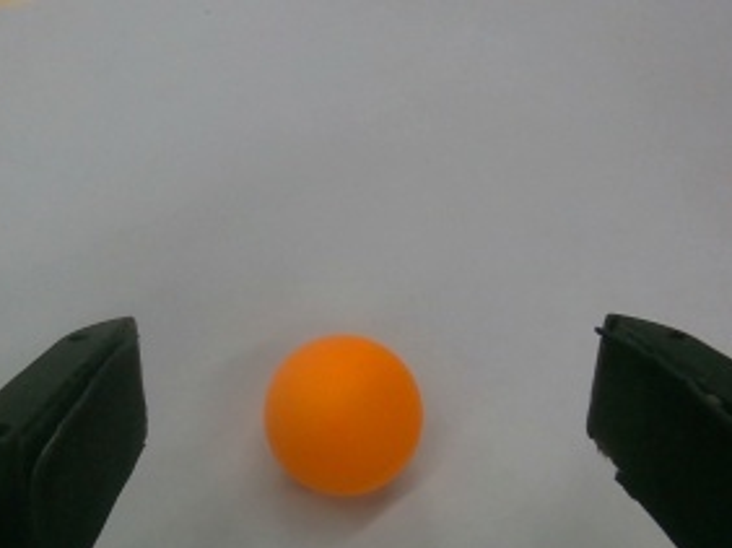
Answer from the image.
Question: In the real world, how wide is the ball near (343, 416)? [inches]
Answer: 1.5 inches

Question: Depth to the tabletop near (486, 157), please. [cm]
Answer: 23.0 centimetres

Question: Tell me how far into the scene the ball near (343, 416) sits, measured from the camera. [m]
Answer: 0.130 metres

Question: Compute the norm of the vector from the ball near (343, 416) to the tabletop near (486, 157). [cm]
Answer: 14.7 centimetres

